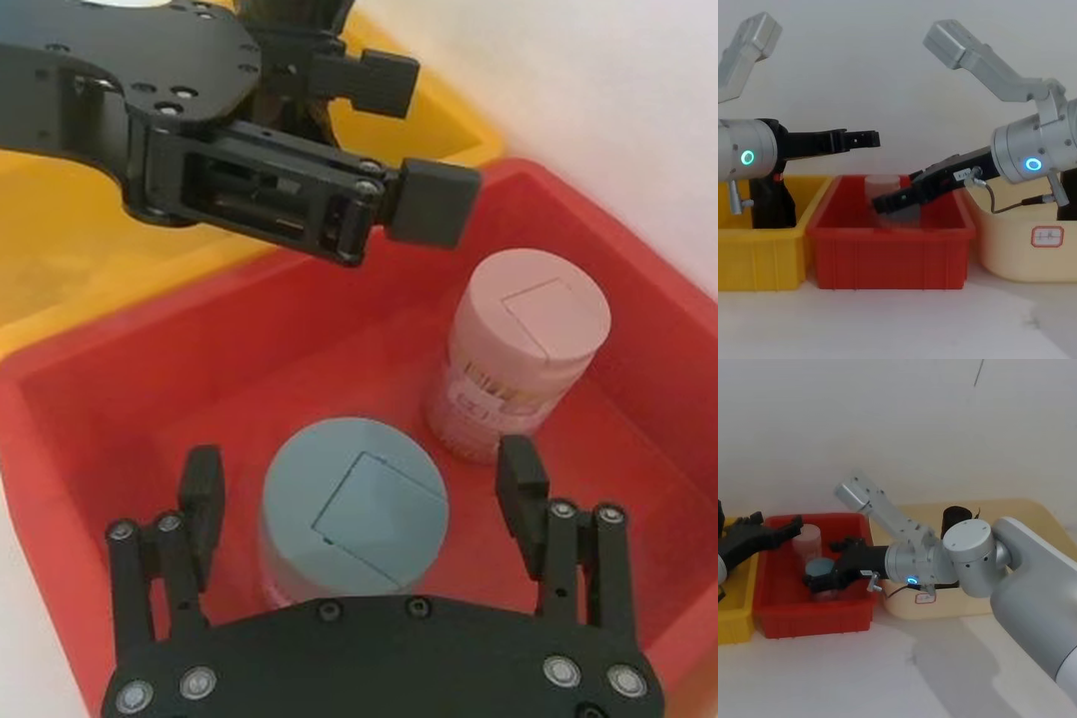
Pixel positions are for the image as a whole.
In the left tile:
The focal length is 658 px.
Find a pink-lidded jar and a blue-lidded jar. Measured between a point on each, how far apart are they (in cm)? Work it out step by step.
Pink-lidded jar: at (523, 327), depth ≈ 21.7 cm
Blue-lidded jar: at (352, 500), depth ≈ 17.0 cm
Difference in the image plane ≈ 7.3 cm
Depth difference = 21.7 - 17.0 = 4.7 cm
Total distance = √(difference in the image plane² + depth difference²) = √(7.3² + 4.7²) = 8.7 cm
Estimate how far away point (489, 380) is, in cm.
22.7
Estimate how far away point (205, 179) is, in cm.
13.9
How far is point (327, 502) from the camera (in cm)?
16.9
